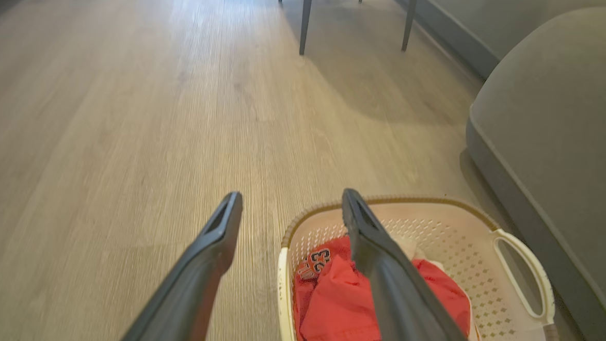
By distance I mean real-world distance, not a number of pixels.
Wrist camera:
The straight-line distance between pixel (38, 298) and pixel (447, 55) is 127.9 centimeters.
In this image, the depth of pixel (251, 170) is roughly 56.2 centimeters.
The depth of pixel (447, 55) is 92.0 centimeters.
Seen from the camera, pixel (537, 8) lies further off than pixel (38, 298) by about 21.9 centimeters.
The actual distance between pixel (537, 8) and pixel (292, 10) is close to 84.8 centimeters.
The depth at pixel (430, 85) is 79.8 centimeters.
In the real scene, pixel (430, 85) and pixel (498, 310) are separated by 67.8 centimeters, point to point.
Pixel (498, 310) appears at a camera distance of 31.9 centimeters.
